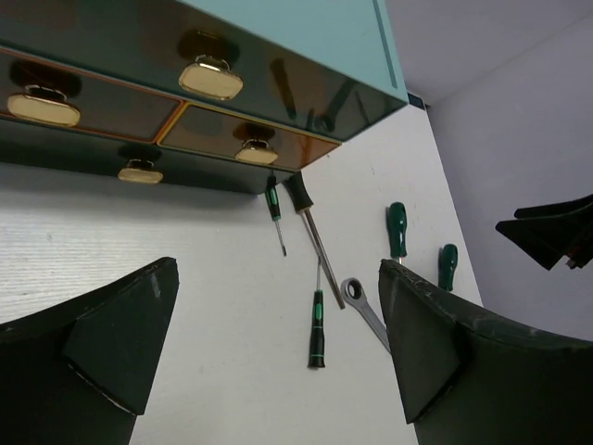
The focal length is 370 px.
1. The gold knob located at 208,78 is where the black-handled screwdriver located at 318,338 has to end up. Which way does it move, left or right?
Left
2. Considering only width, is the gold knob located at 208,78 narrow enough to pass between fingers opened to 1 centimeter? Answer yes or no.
No
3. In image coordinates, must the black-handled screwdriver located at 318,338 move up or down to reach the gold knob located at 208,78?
Up
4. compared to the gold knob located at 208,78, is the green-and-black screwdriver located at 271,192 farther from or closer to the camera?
Farther
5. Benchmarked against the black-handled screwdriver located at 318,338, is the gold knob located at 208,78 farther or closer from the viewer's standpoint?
Closer
